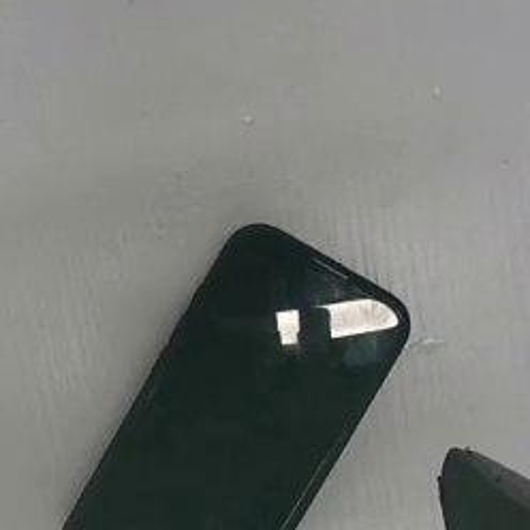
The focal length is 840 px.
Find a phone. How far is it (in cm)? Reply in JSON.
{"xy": [234, 432], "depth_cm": 31.1}
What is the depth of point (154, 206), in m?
0.31
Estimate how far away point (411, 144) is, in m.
0.30
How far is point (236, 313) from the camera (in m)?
0.31
